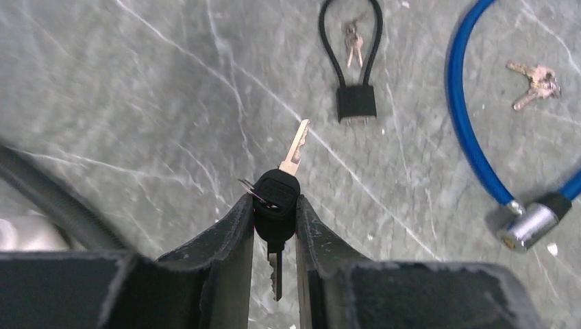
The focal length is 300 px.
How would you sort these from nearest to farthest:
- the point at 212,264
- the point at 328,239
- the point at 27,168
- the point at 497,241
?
the point at 212,264
the point at 328,239
the point at 497,241
the point at 27,168

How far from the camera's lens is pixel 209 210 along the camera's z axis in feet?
0.936

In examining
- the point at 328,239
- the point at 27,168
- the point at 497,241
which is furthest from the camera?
the point at 27,168

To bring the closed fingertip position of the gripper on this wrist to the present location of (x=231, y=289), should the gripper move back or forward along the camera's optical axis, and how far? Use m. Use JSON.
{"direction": "back", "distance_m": 0.065}

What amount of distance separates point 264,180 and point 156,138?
0.637 feet

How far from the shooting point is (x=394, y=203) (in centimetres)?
27.4

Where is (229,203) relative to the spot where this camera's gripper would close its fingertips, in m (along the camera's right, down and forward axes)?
(-0.052, 0.018, 0.135)

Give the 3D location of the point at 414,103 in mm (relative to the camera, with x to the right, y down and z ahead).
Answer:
(119, -60, 281)

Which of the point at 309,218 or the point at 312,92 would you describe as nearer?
the point at 309,218

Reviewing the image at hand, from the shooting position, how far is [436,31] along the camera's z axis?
285mm

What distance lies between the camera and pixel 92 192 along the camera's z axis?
0.294 m

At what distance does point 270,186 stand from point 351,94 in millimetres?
155

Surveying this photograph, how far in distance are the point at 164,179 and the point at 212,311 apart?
9.87 inches

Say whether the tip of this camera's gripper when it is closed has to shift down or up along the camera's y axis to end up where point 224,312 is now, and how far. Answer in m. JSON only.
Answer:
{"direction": "down", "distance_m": 0.020}

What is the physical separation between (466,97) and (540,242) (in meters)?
0.147

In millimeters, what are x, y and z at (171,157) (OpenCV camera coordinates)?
(-117, -9, 292)

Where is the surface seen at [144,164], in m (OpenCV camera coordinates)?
(-0.145, -0.002, 0.293)

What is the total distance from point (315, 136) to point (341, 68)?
0.072 m

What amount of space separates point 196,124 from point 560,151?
343 mm

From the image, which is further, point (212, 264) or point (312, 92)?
point (312, 92)

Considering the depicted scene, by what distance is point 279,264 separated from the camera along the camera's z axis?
0.160 m

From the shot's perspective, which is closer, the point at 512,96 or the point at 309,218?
the point at 309,218

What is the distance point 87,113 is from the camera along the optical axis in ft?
0.991

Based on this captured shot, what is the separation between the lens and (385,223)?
0.273 m

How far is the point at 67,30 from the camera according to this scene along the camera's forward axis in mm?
311

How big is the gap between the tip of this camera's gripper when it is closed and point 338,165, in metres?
0.143

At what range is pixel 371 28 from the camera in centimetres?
29.0
